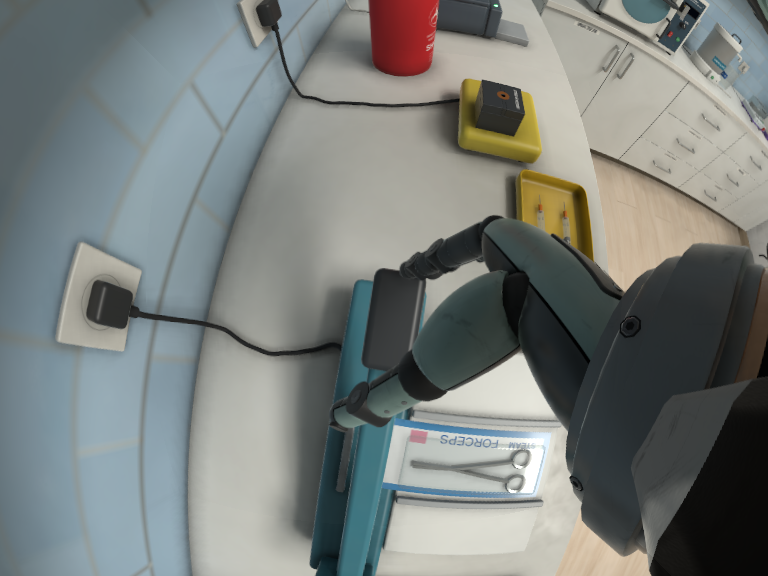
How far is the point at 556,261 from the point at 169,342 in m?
0.385

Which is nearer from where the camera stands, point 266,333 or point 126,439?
point 126,439

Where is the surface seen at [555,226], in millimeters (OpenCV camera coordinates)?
(254, -91, 393)

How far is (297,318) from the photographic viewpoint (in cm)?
37.1

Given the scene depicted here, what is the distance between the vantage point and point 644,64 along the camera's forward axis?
69.7 centimetres

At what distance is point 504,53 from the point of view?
1.656ft

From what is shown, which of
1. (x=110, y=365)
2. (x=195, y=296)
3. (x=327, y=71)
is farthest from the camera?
(x=327, y=71)

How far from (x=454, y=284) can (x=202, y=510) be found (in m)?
0.493

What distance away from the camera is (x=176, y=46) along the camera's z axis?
189 millimetres

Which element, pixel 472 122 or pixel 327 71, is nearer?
pixel 472 122

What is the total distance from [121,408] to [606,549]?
2105 mm

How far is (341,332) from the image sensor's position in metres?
0.366

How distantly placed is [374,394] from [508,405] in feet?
0.801

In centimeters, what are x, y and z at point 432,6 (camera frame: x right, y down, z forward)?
(7.9, -45.7, 33.6)

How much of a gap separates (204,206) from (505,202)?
0.414 meters

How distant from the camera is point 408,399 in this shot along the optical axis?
0.095 m

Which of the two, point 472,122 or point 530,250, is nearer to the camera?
point 530,250

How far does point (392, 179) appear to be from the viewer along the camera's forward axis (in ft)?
1.368

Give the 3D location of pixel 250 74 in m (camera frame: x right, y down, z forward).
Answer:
(-0.197, -0.315, 0.339)

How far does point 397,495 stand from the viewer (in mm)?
265

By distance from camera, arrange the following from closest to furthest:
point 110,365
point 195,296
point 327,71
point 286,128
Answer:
point 110,365
point 195,296
point 286,128
point 327,71

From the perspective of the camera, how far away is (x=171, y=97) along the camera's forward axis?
216 millimetres

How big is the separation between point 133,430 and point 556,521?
55.6cm
